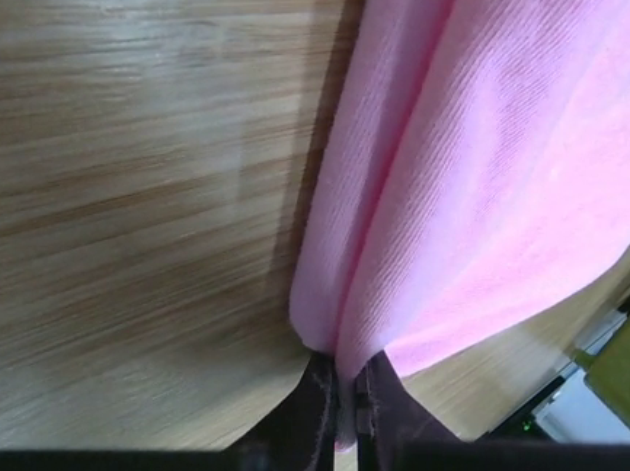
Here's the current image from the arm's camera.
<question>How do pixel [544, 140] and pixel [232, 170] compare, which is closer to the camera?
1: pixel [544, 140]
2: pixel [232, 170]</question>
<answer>2</answer>
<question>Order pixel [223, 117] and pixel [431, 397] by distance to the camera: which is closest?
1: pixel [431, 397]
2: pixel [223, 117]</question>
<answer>2</answer>
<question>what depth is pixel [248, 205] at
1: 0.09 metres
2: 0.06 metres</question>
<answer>1</answer>
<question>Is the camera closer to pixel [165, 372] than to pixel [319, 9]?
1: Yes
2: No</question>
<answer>2</answer>
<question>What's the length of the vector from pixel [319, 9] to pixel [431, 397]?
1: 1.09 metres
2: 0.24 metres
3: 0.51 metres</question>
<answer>2</answer>
